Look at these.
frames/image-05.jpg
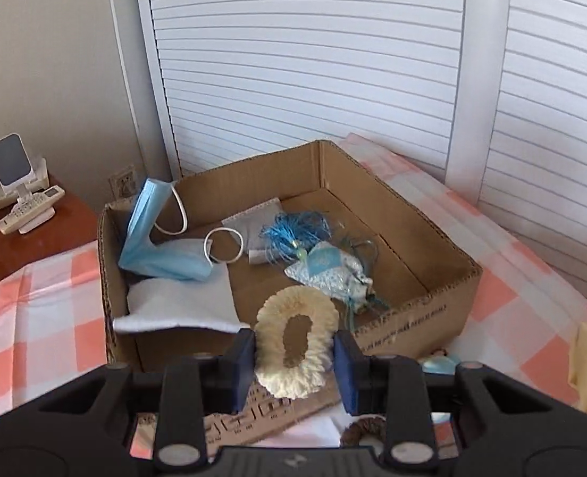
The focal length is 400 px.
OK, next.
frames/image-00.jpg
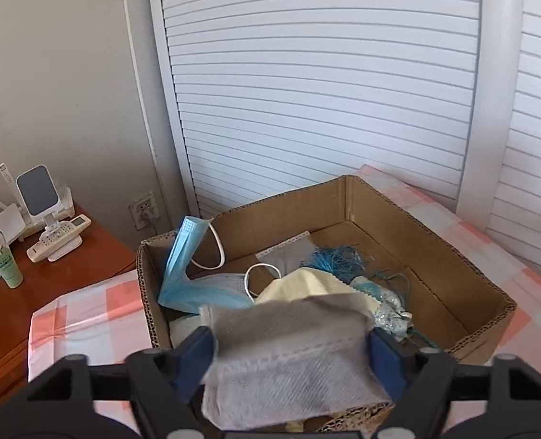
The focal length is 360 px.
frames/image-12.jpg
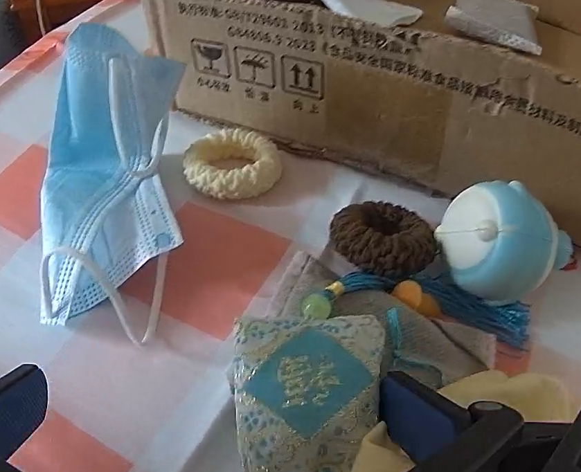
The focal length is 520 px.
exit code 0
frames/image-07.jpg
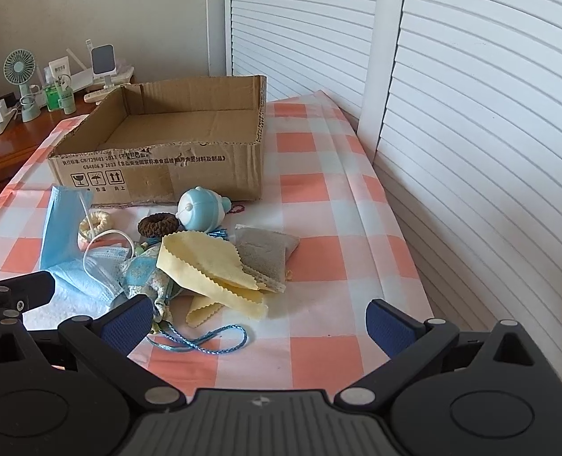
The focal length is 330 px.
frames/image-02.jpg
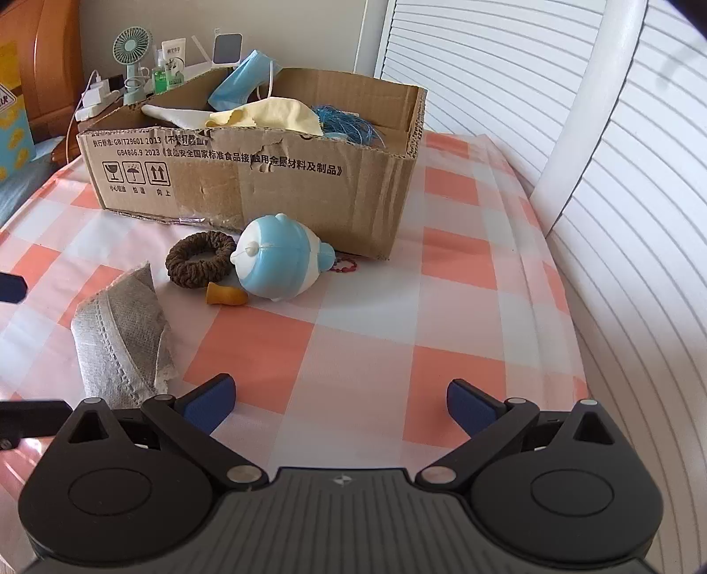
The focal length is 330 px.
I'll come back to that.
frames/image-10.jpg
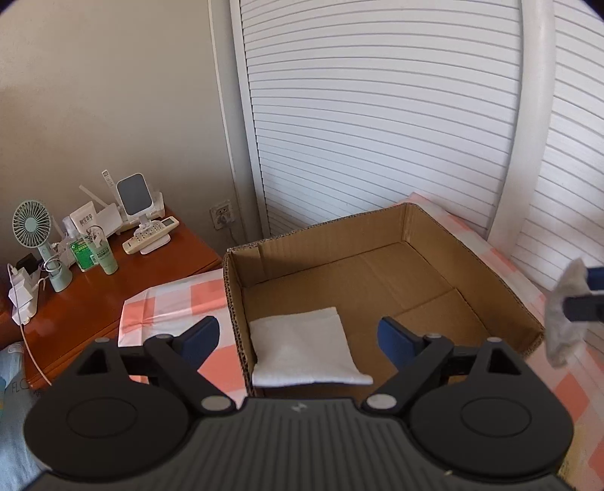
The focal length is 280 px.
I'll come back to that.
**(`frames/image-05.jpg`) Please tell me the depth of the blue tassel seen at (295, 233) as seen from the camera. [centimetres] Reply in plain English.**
Relative to the camera, the blue tassel seen at (295, 233) sits at a depth of 35.1 cm.

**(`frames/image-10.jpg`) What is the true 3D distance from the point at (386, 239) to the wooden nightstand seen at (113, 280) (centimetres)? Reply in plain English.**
The vector from the point at (386, 239) to the wooden nightstand seen at (113, 280) has a length of 49.5 cm.

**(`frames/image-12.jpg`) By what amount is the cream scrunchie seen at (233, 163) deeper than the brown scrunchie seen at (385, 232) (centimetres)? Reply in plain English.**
The range offset of the cream scrunchie seen at (233, 163) beyond the brown scrunchie seen at (385, 232) is 4.5 cm.

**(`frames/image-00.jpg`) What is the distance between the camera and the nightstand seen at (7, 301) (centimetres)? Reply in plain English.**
The nightstand seen at (7, 301) has a depth from the camera of 46.0 cm.

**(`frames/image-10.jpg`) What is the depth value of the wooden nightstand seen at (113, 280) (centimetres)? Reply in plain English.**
The distance between the lens and the wooden nightstand seen at (113, 280) is 46.4 cm.

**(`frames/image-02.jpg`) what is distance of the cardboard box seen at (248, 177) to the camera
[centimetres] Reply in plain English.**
The range from the camera to the cardboard box seen at (248, 177) is 17.5 cm.

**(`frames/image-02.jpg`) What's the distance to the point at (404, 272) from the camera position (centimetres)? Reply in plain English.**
Measured from the camera, the point at (404, 272) is 20.9 cm away.

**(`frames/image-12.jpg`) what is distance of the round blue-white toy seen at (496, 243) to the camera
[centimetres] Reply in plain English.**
From where the picture was taken, the round blue-white toy seen at (496, 243) is about 16.9 cm away.

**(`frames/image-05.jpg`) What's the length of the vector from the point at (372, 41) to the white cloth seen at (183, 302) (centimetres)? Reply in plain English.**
The segment joining the point at (372, 41) and the white cloth seen at (183, 302) has a length of 41.6 cm.

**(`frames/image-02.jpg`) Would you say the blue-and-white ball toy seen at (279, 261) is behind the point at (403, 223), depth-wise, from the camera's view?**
No

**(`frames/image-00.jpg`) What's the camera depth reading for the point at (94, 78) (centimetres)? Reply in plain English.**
Along the camera's viewing axis, the point at (94, 78) is 73.6 cm out.

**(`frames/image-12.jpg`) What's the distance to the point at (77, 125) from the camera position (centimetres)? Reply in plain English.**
The point at (77, 125) sits 19.8 cm from the camera.

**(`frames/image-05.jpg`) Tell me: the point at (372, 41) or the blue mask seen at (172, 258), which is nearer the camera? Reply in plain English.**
Between the point at (372, 41) and the blue mask seen at (172, 258), the lens is nearest to the blue mask seen at (172, 258).

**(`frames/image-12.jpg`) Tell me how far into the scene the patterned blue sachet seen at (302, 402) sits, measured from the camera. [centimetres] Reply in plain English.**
The range from the camera to the patterned blue sachet seen at (302, 402) is 14.0 cm.

